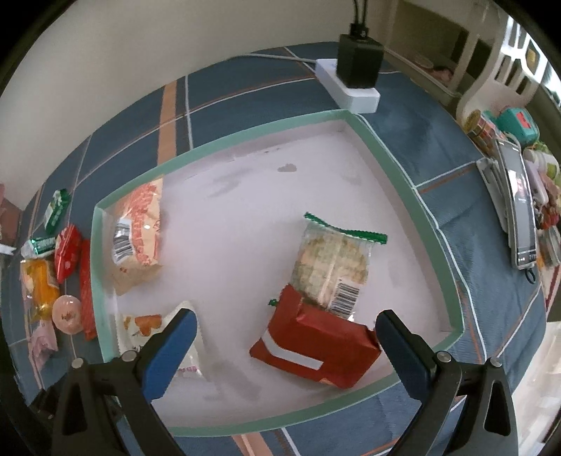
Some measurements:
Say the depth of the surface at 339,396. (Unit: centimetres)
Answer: About 13.1cm.
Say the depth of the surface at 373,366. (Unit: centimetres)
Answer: About 13.6cm.
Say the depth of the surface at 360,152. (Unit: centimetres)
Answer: About 19.5cm.
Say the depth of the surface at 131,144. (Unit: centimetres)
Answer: About 23.1cm.
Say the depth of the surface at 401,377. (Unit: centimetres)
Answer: About 7.0cm.
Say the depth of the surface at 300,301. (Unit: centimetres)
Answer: About 12.4cm.
